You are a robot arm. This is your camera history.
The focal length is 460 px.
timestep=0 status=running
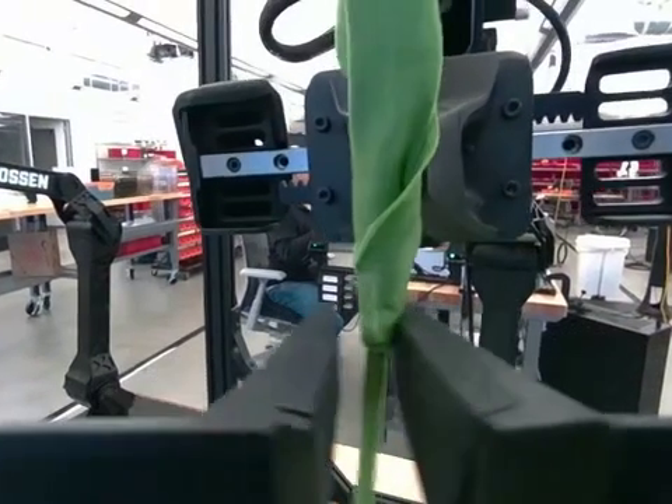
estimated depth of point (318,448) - 0.072 meters.
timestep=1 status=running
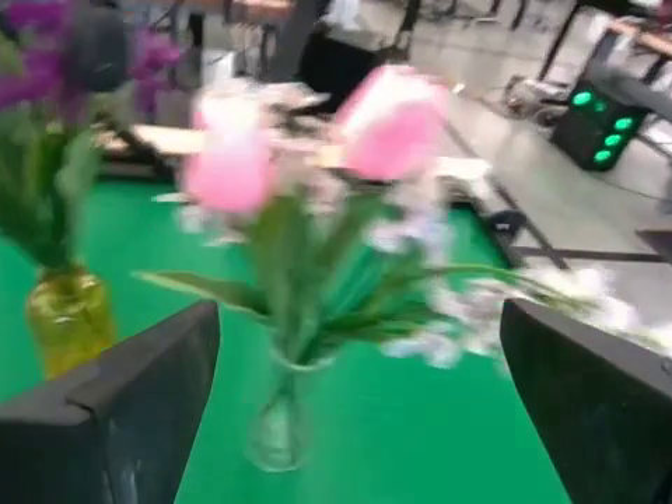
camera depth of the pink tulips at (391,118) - 0.180 meters.
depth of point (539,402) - 0.094 meters.
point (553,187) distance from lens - 3.252 meters.
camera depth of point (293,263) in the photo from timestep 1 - 0.236 meters.
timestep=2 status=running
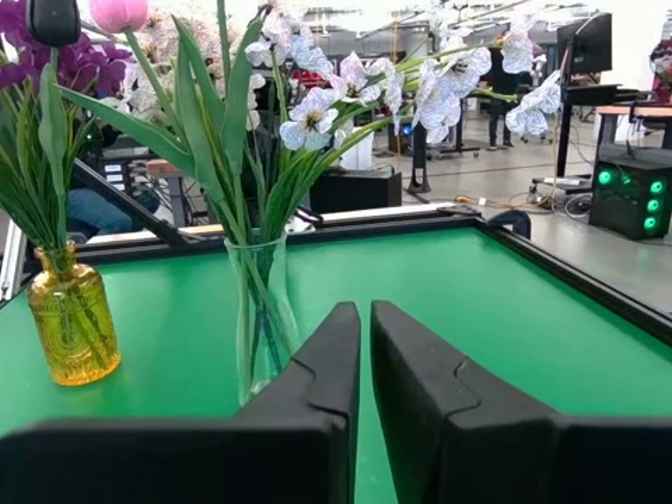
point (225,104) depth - 0.284 meters.
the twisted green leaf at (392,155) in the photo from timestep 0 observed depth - 0.086 meters.
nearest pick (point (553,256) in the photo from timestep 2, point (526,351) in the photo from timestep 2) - Point (526,351) in the photo from timestep 2.
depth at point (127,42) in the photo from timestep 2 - 0.275 meters.
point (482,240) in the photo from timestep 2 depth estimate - 0.762 meters.
